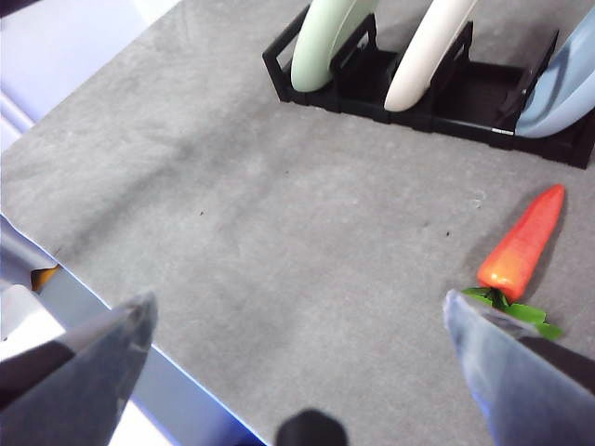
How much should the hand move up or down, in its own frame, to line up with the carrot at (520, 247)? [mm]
Down by 79mm
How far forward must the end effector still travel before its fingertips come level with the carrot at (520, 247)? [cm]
21.4cm
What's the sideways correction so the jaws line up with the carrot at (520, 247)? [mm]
Right by 185mm
